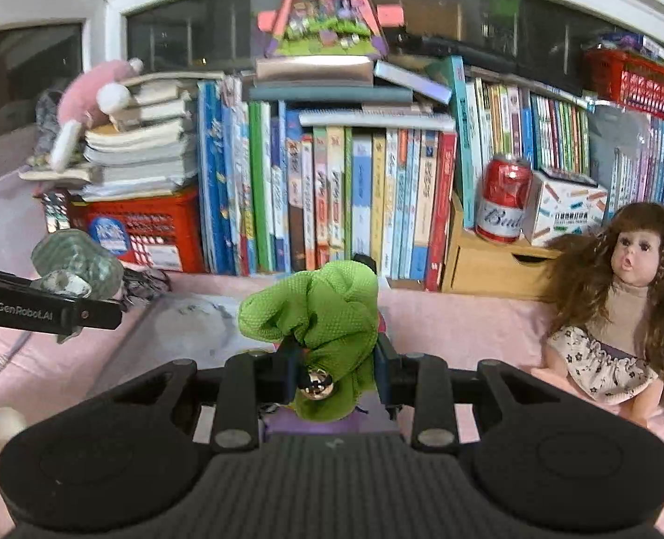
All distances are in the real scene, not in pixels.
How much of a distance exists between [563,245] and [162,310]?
560 mm

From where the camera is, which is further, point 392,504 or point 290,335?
point 290,335

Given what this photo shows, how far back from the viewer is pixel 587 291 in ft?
1.061

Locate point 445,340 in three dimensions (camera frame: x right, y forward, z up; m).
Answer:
(0.139, 0.407, -0.089)

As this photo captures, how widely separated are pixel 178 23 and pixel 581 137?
2.821 feet

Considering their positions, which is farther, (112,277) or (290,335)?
(112,277)

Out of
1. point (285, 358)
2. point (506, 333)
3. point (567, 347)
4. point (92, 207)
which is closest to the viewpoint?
point (285, 358)

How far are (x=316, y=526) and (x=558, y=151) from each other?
554 mm

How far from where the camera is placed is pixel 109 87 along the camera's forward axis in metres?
0.400

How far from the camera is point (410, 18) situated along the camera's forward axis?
0.508m

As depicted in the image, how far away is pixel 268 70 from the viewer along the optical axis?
0.418m

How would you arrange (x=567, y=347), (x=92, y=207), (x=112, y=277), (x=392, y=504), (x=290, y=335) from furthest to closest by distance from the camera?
(x=92, y=207), (x=567, y=347), (x=112, y=277), (x=290, y=335), (x=392, y=504)

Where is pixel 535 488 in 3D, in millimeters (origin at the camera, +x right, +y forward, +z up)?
(32, 40, -35)

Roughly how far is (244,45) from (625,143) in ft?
2.433

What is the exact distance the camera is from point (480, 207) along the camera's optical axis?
439 mm

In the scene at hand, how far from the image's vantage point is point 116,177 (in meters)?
0.451

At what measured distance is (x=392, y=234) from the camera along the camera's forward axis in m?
0.511

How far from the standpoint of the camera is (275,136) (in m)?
0.449

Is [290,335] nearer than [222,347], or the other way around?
[290,335]

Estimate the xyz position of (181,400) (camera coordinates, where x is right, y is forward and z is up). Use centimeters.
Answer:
(-3.5, 7.1, -3.0)

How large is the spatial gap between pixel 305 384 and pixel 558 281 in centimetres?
45.9

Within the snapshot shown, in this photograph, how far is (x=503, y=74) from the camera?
38.5cm

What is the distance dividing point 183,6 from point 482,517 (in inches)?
35.14
